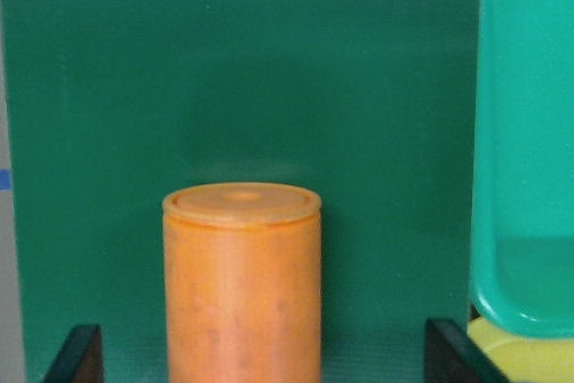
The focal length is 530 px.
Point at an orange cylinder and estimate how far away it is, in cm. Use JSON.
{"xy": [242, 240], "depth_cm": 13.2}
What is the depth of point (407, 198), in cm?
16.7
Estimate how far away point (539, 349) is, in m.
0.241
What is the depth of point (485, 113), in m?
0.201
